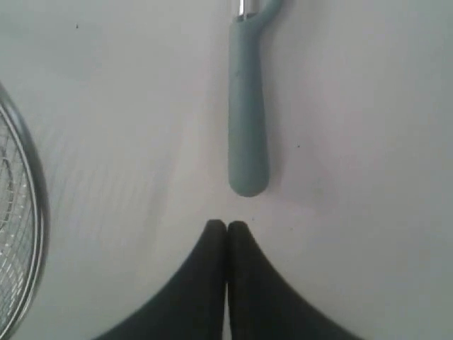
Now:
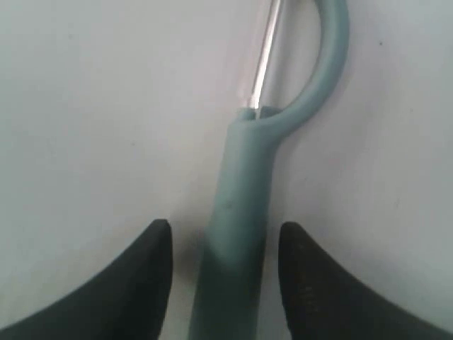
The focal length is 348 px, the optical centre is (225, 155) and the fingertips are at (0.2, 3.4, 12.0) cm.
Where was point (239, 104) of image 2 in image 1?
[233, 16]
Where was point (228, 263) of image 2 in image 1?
[246, 109]
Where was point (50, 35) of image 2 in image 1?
out of view
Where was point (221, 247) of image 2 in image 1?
[240, 101]
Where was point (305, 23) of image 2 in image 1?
out of view
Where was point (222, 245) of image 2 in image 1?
[240, 100]
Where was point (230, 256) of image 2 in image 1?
[244, 105]
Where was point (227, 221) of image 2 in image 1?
[238, 83]
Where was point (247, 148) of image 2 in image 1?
[241, 39]
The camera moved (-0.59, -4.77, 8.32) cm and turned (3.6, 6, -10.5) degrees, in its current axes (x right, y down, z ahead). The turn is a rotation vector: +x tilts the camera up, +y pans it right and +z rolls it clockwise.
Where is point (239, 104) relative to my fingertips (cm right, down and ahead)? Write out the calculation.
Same point in image 1: (233, 16)
Lens distortion: small
With the camera's turn undone = (233, 16) rotated by (-3.6, -6, 10.5) degrees = (220, 41)
Disparity in y = 41 - 104 = -63 px
Pixels from centre = 41 - 155 = -114 px
Depth = (focal length * move down - pixels from centre * move ahead) / disparity = (348 * (-4.77) - (-114) * 8.32) / (-63) = (-1659.96 - (-948.48)) / (-63) = -711.48 / (-63) = 11.3 cm
Right of the camera = (x - centre x) * depth / focal length = (239 - 225) * 11.3 / 348 = 0.5 cm
Down from the camera = (y - centre y) * depth / focal length = (104 - 155) * 11.3 / 348 = -1.7 cm
From the fingertips = (right, down, depth) - fingertips = (0.5, -1.7, 11.3) - (0.2, 3.4, 12.0) = (0.3, -5.1, -0.7) cm
Between the fingers? no
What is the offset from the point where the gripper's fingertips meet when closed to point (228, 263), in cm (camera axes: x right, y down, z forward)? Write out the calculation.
Same point in image 1: (246, 109)
Lens distortion: small
With the camera's turn undone = (246, 109) rotated by (-3.6, -6, 10.5) degrees = (216, 132)
Disparity in y = 132 - 263 = -131 px
Pixels from centre = 132 - 155 = -23 px
Depth = (focal length * move down - pixels from centre * move ahead) / disparity = (348 * (-4.77) - (-23) * 8.32) / (-131) = (-1659.96 - (-191.36)) / (-131) = -1468.6 / (-131) = 11.2 cm
Right of the camera = (x - centre x) * depth / focal length = (228 - 225) * 11.2 / 348 = 0.1 cm
Down from the camera = (y - centre y) * depth / focal length = (263 - 155) * 11.2 / 348 = 3.5 cm
From the fingertips = (right, down, depth) - fingertips = (0.1, 3.5, 11.2) - (0.2, 3.4, 12.0) = (-0.1, 0.1, -0.8) cm
Between the fingers? yes
